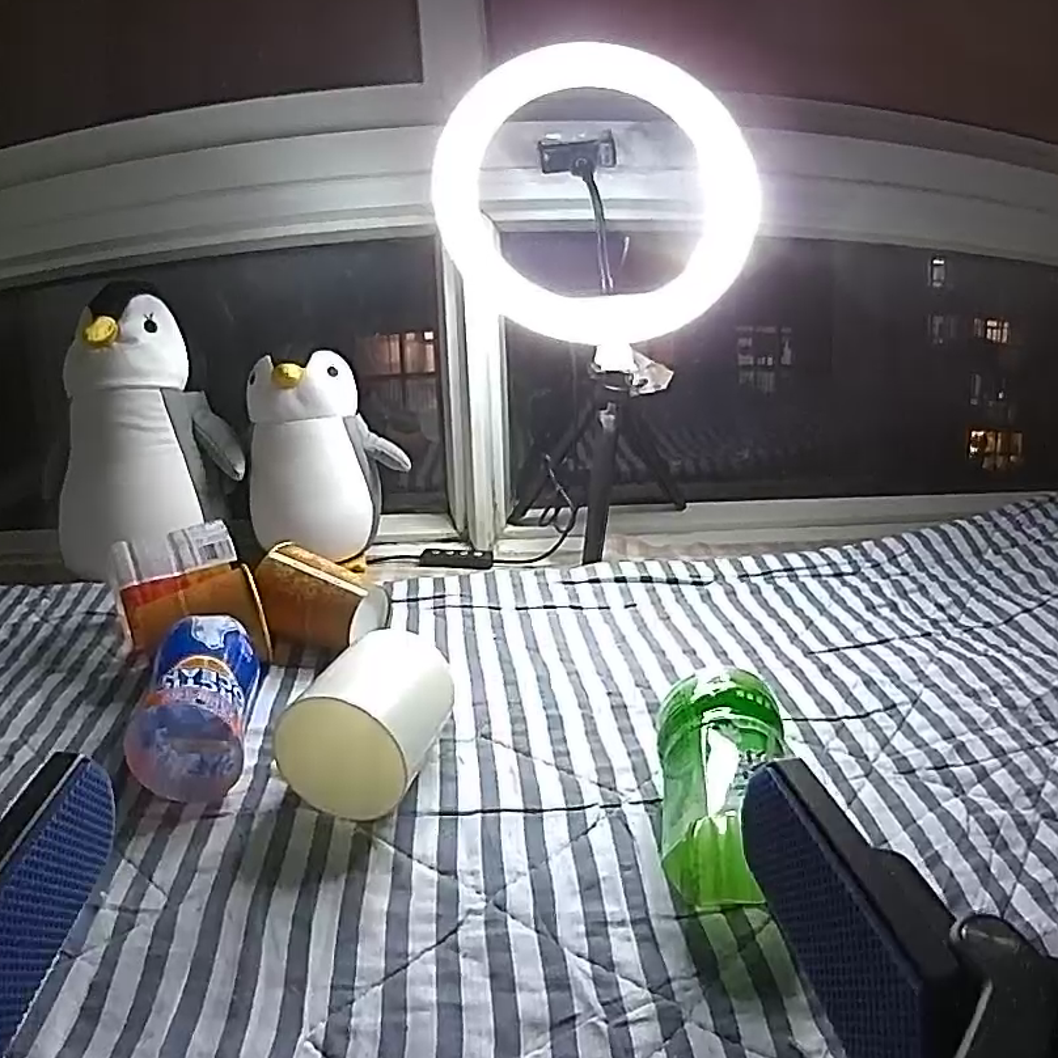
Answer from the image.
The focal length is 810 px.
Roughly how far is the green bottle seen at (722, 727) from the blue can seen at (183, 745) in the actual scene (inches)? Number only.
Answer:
10.4
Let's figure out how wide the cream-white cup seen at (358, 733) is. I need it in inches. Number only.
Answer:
2.6
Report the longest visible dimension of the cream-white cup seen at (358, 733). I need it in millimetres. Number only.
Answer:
108
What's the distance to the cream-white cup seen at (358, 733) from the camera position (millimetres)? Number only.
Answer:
373
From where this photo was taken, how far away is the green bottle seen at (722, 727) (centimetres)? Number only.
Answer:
34.5
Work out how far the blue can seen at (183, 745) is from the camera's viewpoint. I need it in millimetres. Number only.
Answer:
392
